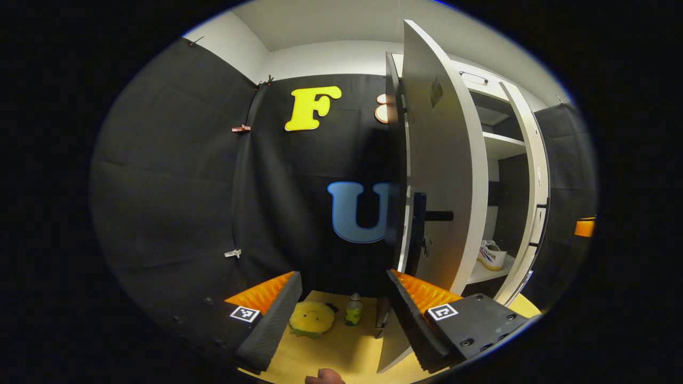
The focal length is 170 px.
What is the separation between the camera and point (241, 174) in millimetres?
737

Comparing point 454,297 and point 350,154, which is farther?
point 350,154

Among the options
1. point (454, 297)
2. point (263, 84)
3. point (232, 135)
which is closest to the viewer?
point (454, 297)

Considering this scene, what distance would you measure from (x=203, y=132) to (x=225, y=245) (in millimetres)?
584

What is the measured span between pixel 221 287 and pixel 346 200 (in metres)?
0.784

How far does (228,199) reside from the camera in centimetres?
68.4

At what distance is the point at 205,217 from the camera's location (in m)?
0.538

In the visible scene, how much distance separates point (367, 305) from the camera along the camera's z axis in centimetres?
62.7

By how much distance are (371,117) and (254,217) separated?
0.807m

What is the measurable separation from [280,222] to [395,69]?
82.8 centimetres

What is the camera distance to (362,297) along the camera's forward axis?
723mm

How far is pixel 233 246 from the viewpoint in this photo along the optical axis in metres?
0.680

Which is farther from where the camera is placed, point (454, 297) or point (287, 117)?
point (287, 117)

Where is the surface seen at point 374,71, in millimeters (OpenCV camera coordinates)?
(202, -818, 748)

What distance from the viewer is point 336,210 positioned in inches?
30.59

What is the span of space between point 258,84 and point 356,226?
3.808ft

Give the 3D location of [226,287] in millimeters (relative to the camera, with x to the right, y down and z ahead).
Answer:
(-548, 509, 562)

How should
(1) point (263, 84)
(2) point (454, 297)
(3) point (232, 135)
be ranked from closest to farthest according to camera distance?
(2) point (454, 297) → (3) point (232, 135) → (1) point (263, 84)

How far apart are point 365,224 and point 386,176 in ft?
0.895

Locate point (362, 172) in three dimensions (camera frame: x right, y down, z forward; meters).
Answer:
(0.100, -0.113, 0.767)

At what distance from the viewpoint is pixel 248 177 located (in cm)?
75.3

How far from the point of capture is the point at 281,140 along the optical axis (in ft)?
2.557
